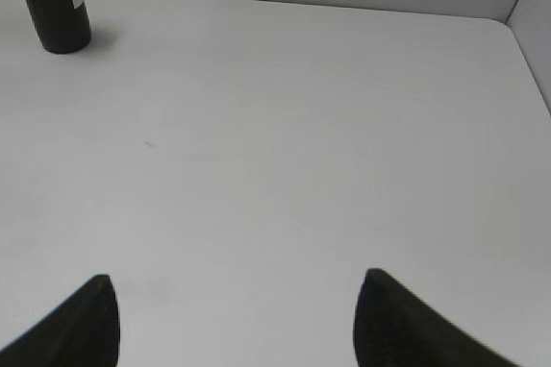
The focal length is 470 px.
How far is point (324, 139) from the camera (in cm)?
45.9
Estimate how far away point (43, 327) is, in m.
0.092
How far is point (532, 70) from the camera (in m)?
0.538
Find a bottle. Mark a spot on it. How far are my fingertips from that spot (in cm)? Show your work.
Where the fingertips would meet: pixel (240, 312), depth ≈ 12.1 cm
Bottle: pixel (61, 19), depth ≈ 50.2 cm
Ahead = object depth - fingertip depth = 50.2 - 12.1 = 38.1 cm
Right of the fingertips ≈ -19.3 cm
Down from the fingertips ≈ -23.0 cm
Straight-line distance = √(ahead² + right² + down²) = √(38.1² + (-19.3)² + (-23.0)²) = 48.5 cm
